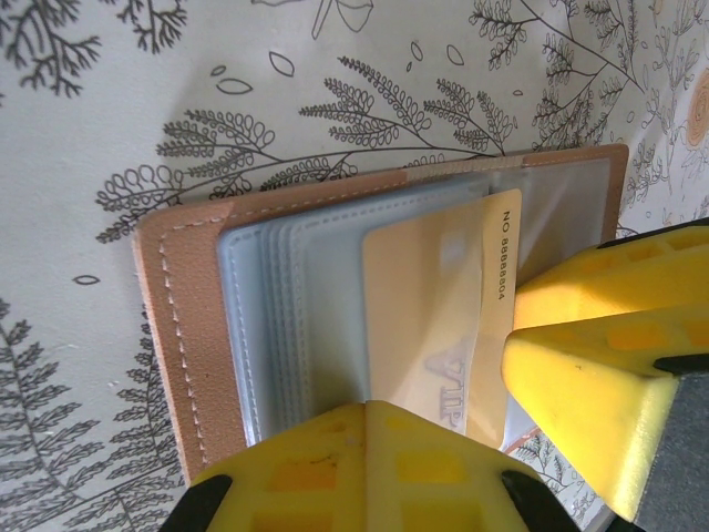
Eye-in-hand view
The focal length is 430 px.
Question: Which of the two, pixel (70, 143) or pixel (383, 341), is further from the camera?
Answer: Pixel (383, 341)

Question: Which is closer: pixel (268, 36), pixel (479, 252)?
Answer: Pixel (268, 36)

Question: Work out how far pixel (359, 114) is from the camera's viewpoint.
Answer: 9.1 cm

Question: Would you say pixel (447, 223) sits under 4.5 cm away from the camera? (Y/N)
Answer: N

Question: Distance of pixel (582, 376) from the lens?
Answer: 8.7 cm

Question: How far off is pixel (447, 223) from pixel (70, 143)?
Answer: 7.3 cm

